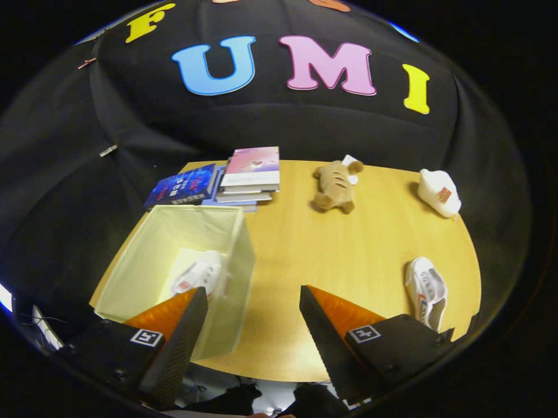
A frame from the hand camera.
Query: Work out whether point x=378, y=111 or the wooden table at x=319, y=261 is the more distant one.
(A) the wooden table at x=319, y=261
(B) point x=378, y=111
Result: (B) point x=378, y=111
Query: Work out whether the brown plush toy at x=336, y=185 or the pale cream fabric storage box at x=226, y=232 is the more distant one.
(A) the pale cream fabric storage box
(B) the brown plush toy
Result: (B) the brown plush toy
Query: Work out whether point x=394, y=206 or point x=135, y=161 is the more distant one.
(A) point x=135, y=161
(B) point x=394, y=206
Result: (A) point x=135, y=161
